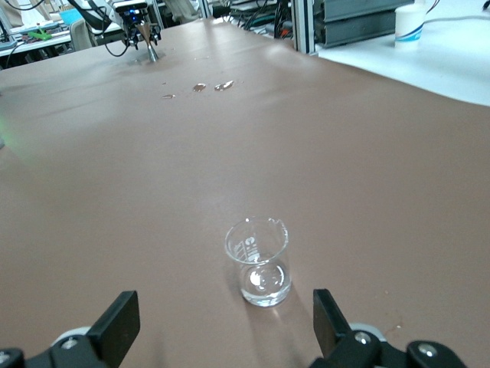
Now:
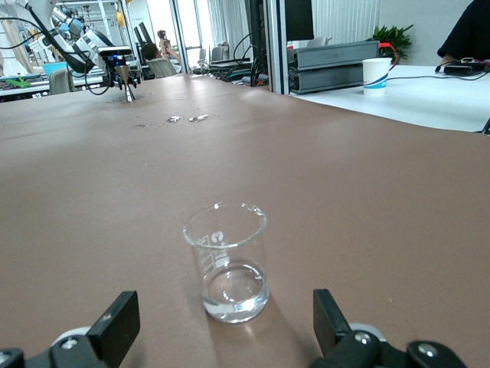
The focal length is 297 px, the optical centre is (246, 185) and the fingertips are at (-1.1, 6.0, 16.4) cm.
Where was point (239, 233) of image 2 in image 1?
[267, 239]
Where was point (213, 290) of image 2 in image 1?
[247, 280]
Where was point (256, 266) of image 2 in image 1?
[280, 262]
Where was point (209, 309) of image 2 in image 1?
[245, 295]
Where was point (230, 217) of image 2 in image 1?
[259, 227]
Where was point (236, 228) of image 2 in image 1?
[264, 236]
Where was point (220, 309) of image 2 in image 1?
[253, 296]
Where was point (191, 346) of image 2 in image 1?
[233, 324]
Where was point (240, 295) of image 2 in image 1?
[268, 287]
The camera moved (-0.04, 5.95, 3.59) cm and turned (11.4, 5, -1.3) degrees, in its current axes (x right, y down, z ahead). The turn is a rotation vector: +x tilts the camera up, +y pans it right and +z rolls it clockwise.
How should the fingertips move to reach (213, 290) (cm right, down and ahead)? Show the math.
In image 1: (247, 280)
Lens distortion: small
Without the rotation = (247, 280) rotated by (-11.4, -5, 1.3) degrees = (217, 351)
Shift in y = 351 − 290 = 61 px
Pixels from centre = 351 − 185 = 166 px
Depth = (focal length × move down − pixels from centre × move ahead) / shift = (297 × 5.95 − 166 × 3.59) / 61 = (1767.15 − 595.94) / 61 = 1171.21 / 61 = 19.2 cm
Right of the camera = (x − centre x) × depth / focal length = (213 − 246) × 19.2 / 297 = -2.1 cm
Down from the camera = (y − centre y) × depth / focal length = (290 − 185) × 19.2 / 297 = 6.8 cm
From the fingertips = (right, down, depth) − fingertips = (-2.1, 6.8, 19.2) − (-1.1, 6.0, 16.4) = (-1.0, 0.8, 2.8) cm
Would closing now pinch that exact spot? no
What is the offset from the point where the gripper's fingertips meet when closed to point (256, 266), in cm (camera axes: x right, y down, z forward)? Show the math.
In image 1: (280, 262)
Lens distortion: small
Without the rotation = (280, 262) rotated by (-11.4, -5, 1.3) degrees = (253, 329)
Shift in y = 329 − 266 = 63 px
Pixels from centre = 329 − 185 = 144 px
Depth = (focal length × move down − pixels from centre × move ahead) / shift = (297 × 5.95 − 144 × 3.59) / 63 = (1767.15 − 516.96) / 63 = 1250.19 / 63 = 19.8 cm
Right of the camera = (x − centre x) × depth / focal length = (256 − 246) × 19.8 / 297 = 0.7 cm
Down from the camera = (y − centre y) × depth / focal length = (266 − 185) × 19.8 / 297 = 5.4 cm
From the fingertips = (right, down, depth) − fingertips = (0.7, 5.4, 19.8) − (-1.1, 6.0, 16.4) = (1.8, -0.6, 3.4) cm
Would closing now pinch that exact spot? no
